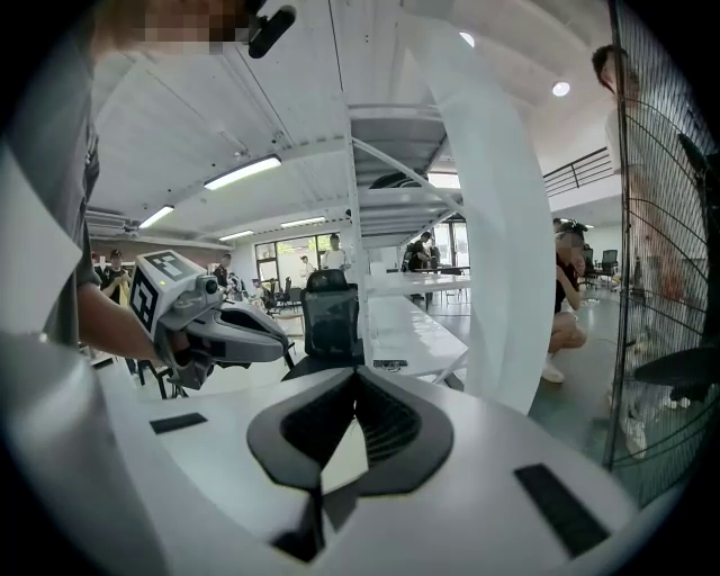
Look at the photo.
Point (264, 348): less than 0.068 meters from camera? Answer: no
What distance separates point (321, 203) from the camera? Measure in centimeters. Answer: around 387.8 centimeters
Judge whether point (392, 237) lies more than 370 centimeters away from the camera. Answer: no
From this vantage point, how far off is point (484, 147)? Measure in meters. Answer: around 0.386 meters
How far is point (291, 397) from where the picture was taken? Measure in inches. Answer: around 2.6 inches
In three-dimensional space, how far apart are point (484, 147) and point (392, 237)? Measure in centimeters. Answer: around 146.8 centimeters
